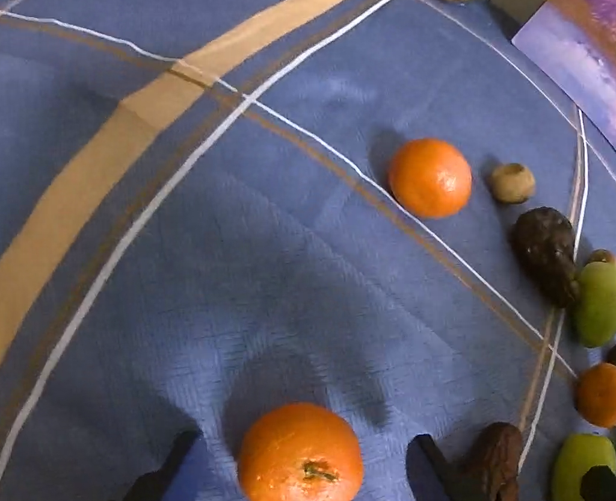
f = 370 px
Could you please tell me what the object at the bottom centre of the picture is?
An orange or mandarin
From where this photo was taken, how far away is point (415, 85)? In centimetres, please.
19.6 cm.
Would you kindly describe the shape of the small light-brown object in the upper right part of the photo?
Roughly round
Which is nearer in depth, point (163, 386) or the orange at pixel (299, 464)?
It looks like the orange at pixel (299, 464) is nearer.
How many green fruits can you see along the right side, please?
There are two green fruits.
